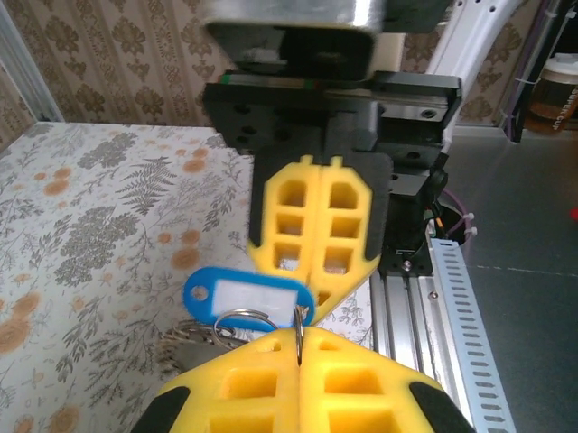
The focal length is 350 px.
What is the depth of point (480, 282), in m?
0.460
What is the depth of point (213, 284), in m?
0.126
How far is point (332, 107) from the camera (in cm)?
13.3
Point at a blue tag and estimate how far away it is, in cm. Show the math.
Pixel: (248, 293)
Edges: (245, 329), (252, 273)
Apparent size = sqrt((252 - 245)^2 + (329 - 273)^2) = 56 px
Physical size: about 2.0 cm
Distance = focal length * physical size / apparent size = 350 * 2.0 / 56 = 12.5 cm
